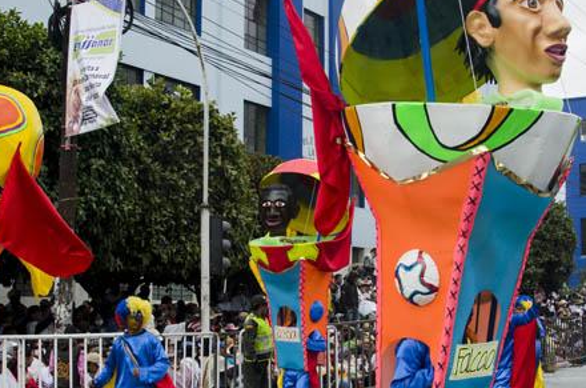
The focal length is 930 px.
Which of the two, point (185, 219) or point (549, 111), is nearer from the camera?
point (549, 111)

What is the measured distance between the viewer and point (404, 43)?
5312 mm

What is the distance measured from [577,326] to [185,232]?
39.9 ft

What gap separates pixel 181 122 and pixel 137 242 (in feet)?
9.44

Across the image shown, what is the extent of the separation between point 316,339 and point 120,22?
4.36 metres

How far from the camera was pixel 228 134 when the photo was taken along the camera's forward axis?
19514mm

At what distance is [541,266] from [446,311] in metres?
31.1

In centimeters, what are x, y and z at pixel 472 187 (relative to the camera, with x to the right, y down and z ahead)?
(86, -3, 447)

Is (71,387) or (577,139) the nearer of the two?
(577,139)

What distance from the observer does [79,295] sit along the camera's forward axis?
22.0 m

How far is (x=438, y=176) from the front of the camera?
4.56m

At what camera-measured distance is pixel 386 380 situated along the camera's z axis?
4788 millimetres

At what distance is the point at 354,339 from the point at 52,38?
268 inches

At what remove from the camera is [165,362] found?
877 cm

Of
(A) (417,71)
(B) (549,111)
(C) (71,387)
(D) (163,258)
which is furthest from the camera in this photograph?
(D) (163,258)

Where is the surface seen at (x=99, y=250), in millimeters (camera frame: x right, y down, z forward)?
(-3253, 942, 15585)

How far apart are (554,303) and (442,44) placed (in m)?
24.7

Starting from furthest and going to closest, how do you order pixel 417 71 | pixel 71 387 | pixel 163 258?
pixel 163 258 → pixel 71 387 → pixel 417 71

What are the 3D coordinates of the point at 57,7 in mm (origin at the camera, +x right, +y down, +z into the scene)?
(-2966, -2344, 11899)

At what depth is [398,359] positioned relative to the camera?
4649 mm

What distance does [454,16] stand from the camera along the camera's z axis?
5.21 meters

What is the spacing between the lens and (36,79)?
545 inches

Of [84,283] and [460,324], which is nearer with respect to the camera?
[460,324]
